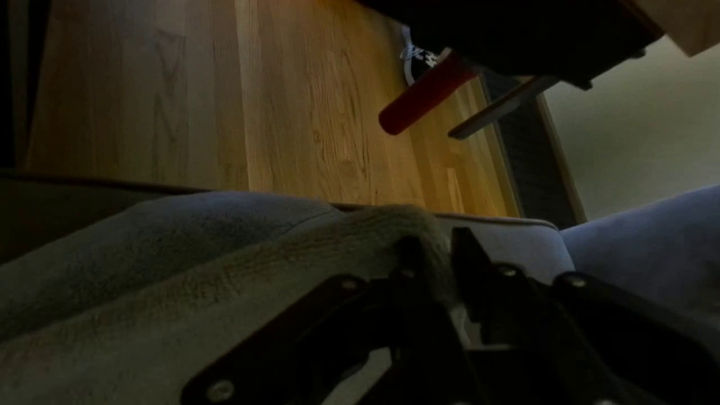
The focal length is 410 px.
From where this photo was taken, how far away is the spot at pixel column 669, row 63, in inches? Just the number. 64.7
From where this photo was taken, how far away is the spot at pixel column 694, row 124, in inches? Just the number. 61.6
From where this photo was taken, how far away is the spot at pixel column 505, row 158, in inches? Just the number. 66.1
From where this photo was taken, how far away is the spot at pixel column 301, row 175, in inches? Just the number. 41.9
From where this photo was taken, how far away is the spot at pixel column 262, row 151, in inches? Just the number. 40.2
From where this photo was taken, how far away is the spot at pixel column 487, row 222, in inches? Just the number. 20.2
